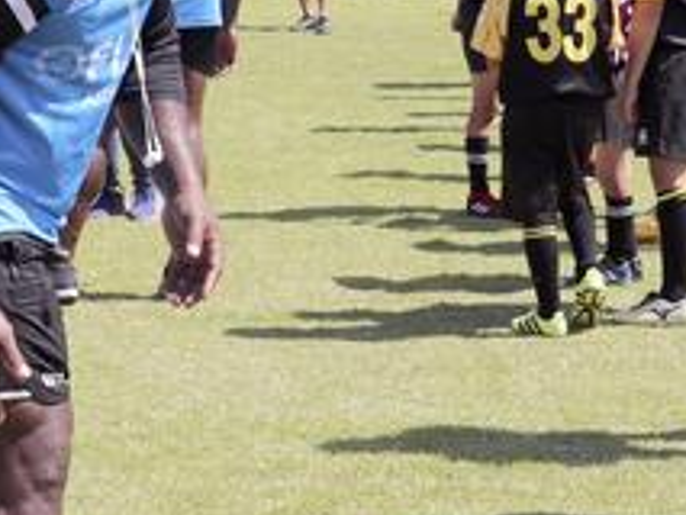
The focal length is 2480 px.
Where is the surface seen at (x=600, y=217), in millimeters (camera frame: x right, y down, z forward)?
(1427, -223, 13660)

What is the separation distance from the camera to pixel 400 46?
76.4 feet

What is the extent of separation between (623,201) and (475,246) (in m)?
1.57

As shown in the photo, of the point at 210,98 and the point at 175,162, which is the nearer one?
the point at 175,162

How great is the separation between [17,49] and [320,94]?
14.8 m

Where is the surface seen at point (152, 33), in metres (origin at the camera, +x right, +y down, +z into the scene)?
(-0.43, -0.51, 5.63)

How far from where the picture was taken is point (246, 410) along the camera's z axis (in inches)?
366

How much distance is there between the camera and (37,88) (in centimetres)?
494

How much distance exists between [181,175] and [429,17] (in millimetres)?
21092

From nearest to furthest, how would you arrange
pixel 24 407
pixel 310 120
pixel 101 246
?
pixel 24 407 < pixel 101 246 < pixel 310 120

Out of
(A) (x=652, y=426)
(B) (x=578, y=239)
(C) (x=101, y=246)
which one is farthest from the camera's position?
(C) (x=101, y=246)

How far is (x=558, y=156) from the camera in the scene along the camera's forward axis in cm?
1048

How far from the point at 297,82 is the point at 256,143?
11.9 feet

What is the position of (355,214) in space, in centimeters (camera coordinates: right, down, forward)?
(7, -25, 1407)

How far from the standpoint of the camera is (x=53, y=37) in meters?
4.89

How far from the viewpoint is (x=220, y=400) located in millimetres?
9441

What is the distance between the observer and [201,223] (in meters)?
5.47

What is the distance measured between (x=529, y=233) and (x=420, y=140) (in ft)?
22.0

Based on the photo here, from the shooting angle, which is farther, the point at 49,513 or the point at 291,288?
the point at 291,288

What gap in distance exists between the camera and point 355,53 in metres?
22.7

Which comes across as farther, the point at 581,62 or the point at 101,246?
the point at 101,246

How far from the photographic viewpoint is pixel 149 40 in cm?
562

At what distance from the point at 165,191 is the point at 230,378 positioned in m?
4.36
